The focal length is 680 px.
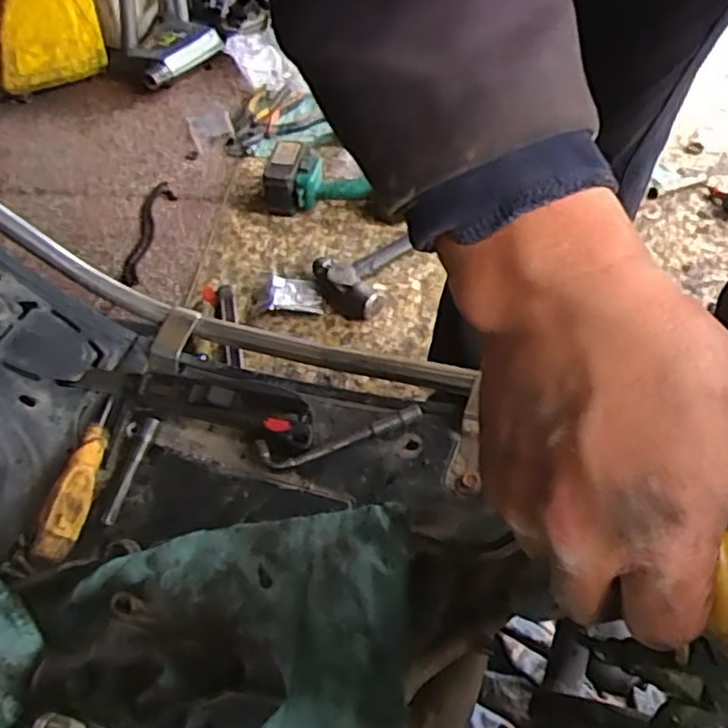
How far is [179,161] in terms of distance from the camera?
1280mm

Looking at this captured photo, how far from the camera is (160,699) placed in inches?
13.38

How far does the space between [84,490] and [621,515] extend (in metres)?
0.358

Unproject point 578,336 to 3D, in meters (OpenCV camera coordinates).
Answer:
(0.062, -0.008, 0.198)

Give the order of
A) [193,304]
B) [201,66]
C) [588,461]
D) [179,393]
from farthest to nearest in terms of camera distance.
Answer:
[201,66] → [193,304] → [179,393] → [588,461]

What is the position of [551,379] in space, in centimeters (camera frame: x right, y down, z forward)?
(5.6, 0.5, 20.5)

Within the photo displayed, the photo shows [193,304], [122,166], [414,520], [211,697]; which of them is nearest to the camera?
[211,697]

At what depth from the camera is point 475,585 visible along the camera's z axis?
17.50 inches

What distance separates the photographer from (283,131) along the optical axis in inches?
51.53

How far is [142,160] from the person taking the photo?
50.79 inches

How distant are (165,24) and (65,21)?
241mm

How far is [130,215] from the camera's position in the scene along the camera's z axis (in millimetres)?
1172

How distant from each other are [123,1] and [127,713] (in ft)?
5.146

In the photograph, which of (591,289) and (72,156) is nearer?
(591,289)

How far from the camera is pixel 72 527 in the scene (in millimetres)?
423

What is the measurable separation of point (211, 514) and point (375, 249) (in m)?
0.707

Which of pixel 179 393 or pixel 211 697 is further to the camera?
pixel 179 393

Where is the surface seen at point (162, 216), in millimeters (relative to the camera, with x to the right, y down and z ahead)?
(-346, -252, 1167)

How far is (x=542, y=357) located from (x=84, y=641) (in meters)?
0.289

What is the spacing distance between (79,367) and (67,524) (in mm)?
139

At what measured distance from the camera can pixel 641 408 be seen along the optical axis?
18.9 centimetres

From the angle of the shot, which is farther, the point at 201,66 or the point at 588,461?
the point at 201,66

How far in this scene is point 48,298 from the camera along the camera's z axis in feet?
1.752
